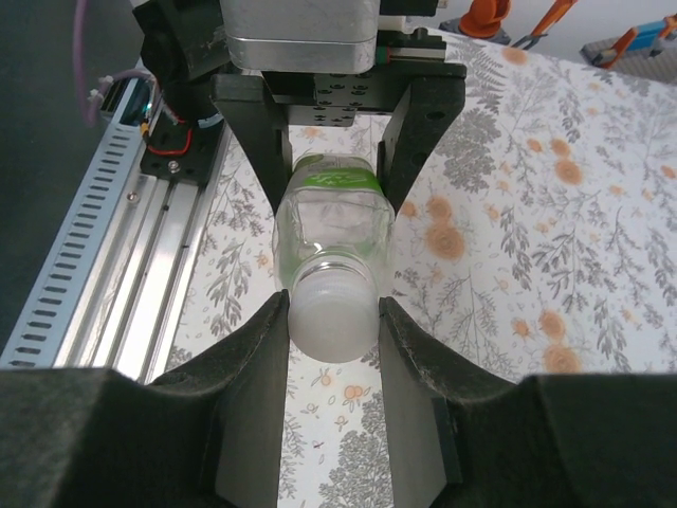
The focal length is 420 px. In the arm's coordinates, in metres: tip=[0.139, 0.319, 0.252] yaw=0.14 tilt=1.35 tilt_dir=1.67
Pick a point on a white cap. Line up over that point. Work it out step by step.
White cap: at (331, 313)
Spot straight below the gripper: (335, 305)
Error right in the picture ≈ -0.003 m
Error up in the picture ≈ -0.006 m
Picture right, in the arm's axes = (cos(yaw), sin(yaw)) = (cos(0.14), sin(0.14)) = (0.990, 0.140)
Picture up, in the arm's axes = (-sin(yaw), cos(yaw)) = (-0.140, 0.990)
Move = error right × picture right + error up × picture up = -0.003 × (0.990, 0.140) + (-0.006) × (-0.140, 0.990) = (-0.002, -0.006) m
Goal = tip + move = (0.139, 0.319) + (-0.002, -0.006) = (0.137, 0.313) m
Length of the move = √((-0.002)² + (-0.006)²) = 0.006 m
Lined up already (within 0.02 m)? 0.006 < 0.02, so yes
